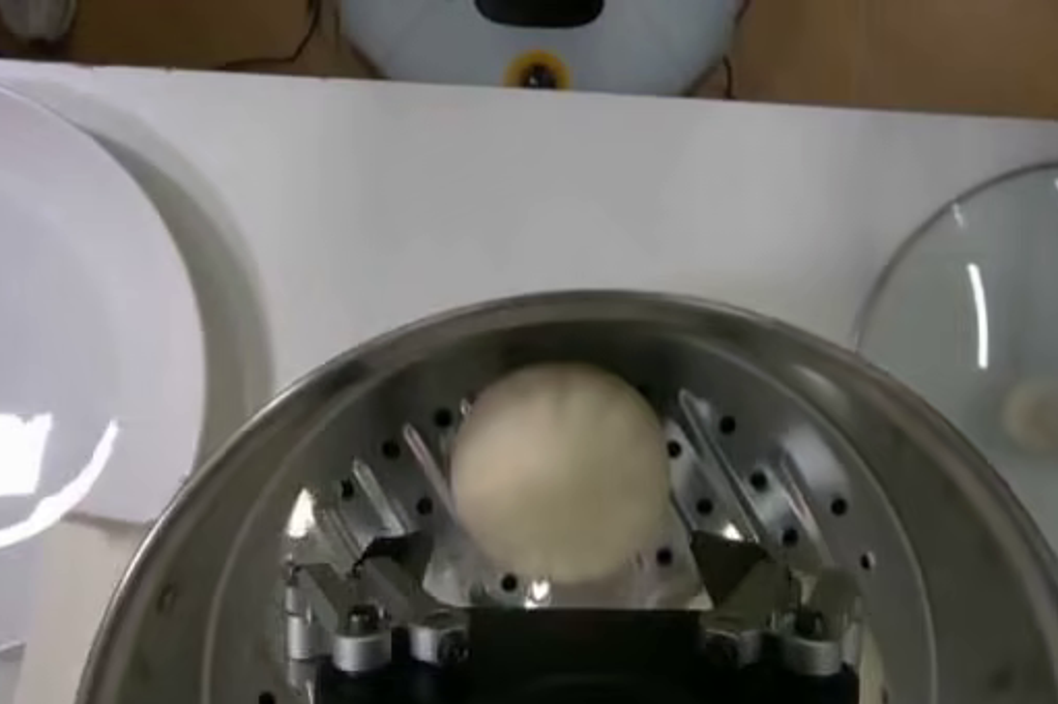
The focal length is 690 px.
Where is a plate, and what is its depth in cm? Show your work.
Pixel: (50, 417)
Endpoints: (33, 104), (33, 574)
Size in pixels = 574 − 104 = 470 px
Actual size ≈ 26.1 cm
Distance from the camera = focal length × actual size / size in pixels = 690 × 26.1 / 470 = 38.3 cm
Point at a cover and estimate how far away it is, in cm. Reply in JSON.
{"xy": [1042, 392], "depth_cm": 37.8}
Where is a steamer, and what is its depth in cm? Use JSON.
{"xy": [232, 599], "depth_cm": 24.5}
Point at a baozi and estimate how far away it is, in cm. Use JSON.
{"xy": [560, 475], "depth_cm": 20.9}
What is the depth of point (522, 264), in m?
0.40
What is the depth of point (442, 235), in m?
0.40
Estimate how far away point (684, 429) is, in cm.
25.6
